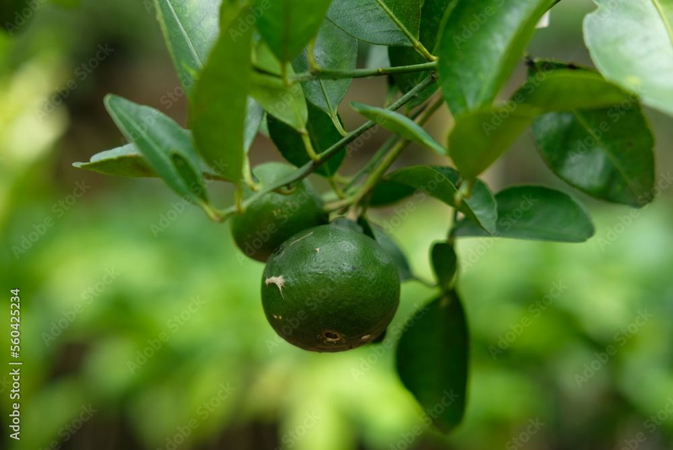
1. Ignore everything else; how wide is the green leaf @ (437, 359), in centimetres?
2.9 cm.
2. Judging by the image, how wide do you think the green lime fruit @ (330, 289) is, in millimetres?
45 mm.
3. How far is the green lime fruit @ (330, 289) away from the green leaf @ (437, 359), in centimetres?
10.1 cm.
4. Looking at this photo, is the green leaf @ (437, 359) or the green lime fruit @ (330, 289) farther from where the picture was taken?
The green leaf.
